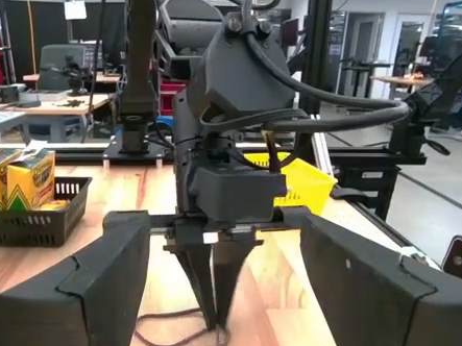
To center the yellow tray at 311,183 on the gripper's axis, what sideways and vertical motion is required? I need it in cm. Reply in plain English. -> Aligning the claw with the yellow tray at 311,183 in gripper coordinates takes 14.6 cm to the right and 11.7 cm down.
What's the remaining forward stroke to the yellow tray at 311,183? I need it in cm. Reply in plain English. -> Ignoring sideways offset, the yellow tray at 311,183 is ahead of the fingertips along the approach axis by 33.5 cm.
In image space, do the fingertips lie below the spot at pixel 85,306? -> No.
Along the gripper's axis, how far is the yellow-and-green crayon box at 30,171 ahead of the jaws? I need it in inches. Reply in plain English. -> Only counting the approach direction, the yellow-and-green crayon box at 30,171 is forward of the fingertip plane by 10.0 in.
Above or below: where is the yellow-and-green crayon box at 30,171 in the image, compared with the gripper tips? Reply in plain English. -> The yellow-and-green crayon box at 30,171 appears above the gripper tips in the image.
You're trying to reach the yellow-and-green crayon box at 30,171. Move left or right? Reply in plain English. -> Compared with the jaws, the yellow-and-green crayon box at 30,171 is off to the left.
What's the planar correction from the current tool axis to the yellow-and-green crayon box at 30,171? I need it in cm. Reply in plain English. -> The alignment correction needed for the yellow-and-green crayon box at 30,171 in the gripper frame is 19.5 cm to the left and 7.0 cm down.
